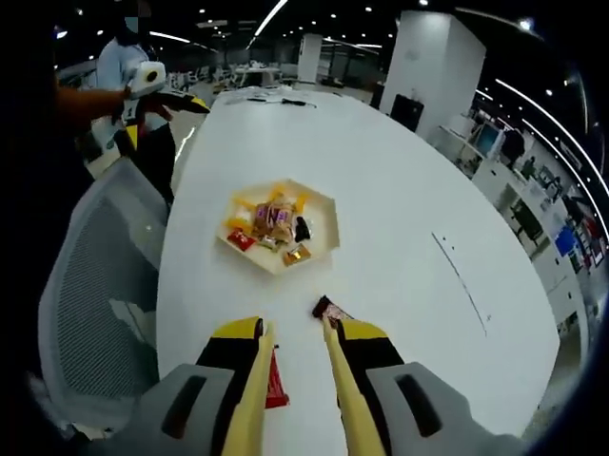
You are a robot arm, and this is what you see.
Of the hexagonal tray and the red snack bar at (238, 237), the camera is farther from the hexagonal tray.
distance from the red snack bar at (238, 237) to the hexagonal tray at (320, 208) is roughly 172 mm
Measured across, the hexagonal tray comes to 205 mm.
